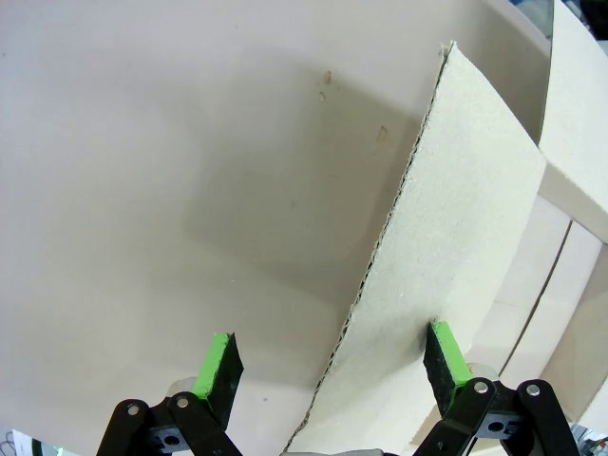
Query: What's the distance from my viewpoint to the spot at pixel (274, 140)? Answer in cm.
Result: 22.7 cm
Query: What's the camera's distance to the spot at pixel (184, 427)? Answer in cm.
Result: 8.0 cm
Query: What's the depth of the spot at pixel (206, 306) in this frame? Answer in cm.
Result: 24.9 cm
